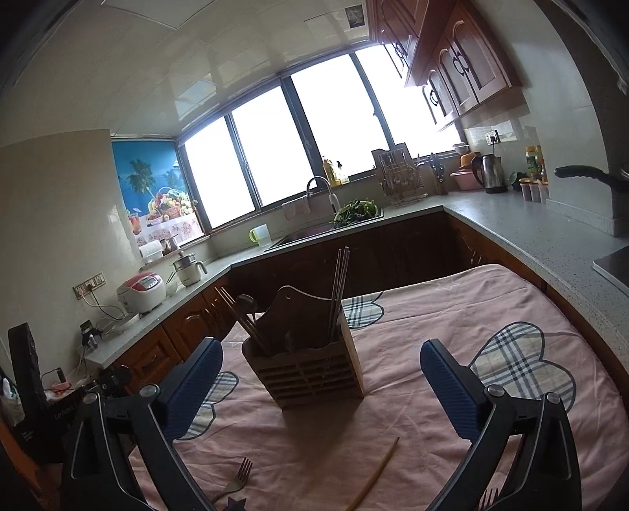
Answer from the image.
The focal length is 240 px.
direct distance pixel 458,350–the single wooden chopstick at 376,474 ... 23.4 cm
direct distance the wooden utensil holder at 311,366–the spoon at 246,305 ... 13.4 cm
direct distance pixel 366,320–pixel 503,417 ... 48.2 cm
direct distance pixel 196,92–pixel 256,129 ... 70.2 cm
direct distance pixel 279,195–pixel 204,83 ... 127.3 cm
